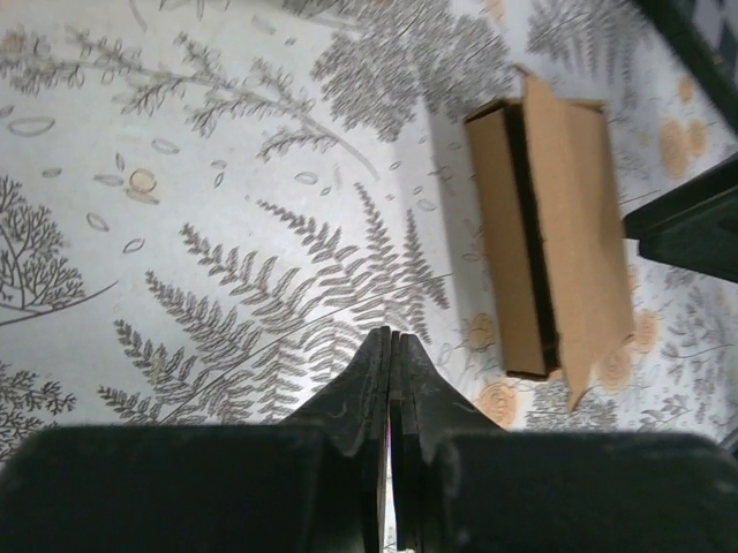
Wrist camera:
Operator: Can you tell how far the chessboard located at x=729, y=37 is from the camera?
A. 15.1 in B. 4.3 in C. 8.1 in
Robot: A.
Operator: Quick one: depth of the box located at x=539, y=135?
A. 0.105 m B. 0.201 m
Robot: B.
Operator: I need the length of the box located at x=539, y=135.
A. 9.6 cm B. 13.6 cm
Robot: B.
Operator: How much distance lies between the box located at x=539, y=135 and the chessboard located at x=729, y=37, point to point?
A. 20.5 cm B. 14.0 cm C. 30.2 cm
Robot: C.
